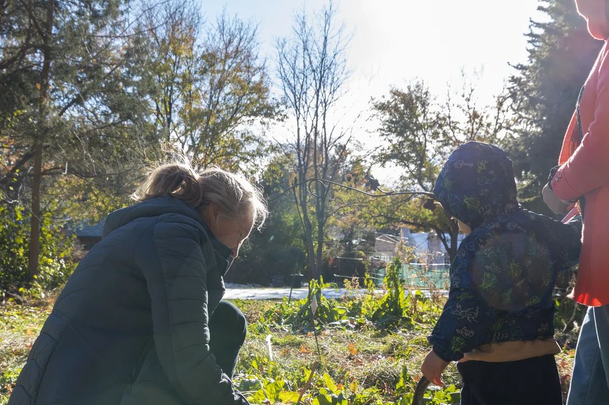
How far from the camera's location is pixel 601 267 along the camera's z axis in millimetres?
1776

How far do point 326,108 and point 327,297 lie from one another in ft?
13.7

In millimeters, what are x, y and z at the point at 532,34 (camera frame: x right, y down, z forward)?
(4675, -3427, 12532)

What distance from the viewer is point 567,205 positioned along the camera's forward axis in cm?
208

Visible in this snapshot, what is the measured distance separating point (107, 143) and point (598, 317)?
38.4 ft

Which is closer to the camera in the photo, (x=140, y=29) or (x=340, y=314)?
(x=340, y=314)

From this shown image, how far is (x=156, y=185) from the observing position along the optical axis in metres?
2.18

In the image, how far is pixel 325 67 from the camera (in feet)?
41.7

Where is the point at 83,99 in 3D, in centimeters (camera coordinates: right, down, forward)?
(-460, -212, 1189)

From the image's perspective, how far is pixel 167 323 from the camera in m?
1.75

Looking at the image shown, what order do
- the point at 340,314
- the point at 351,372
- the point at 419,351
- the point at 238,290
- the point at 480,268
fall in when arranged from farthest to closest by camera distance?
the point at 238,290
the point at 340,314
the point at 419,351
the point at 351,372
the point at 480,268

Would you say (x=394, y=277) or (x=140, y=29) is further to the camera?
(x=140, y=29)

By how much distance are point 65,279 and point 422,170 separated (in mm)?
13467

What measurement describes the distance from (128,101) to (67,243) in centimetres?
325

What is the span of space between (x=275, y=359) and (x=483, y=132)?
16.5m

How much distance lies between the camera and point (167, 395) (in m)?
1.82

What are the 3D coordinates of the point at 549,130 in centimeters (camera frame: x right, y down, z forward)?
(431, -123, 1057)

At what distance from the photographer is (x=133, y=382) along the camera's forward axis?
6.02ft

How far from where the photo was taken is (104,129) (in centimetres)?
1223

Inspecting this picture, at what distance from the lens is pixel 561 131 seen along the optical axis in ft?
34.3

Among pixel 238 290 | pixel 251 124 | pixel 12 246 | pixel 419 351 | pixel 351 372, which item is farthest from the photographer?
pixel 251 124

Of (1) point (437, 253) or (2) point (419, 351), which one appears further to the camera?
(1) point (437, 253)

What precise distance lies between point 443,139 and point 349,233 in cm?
1077
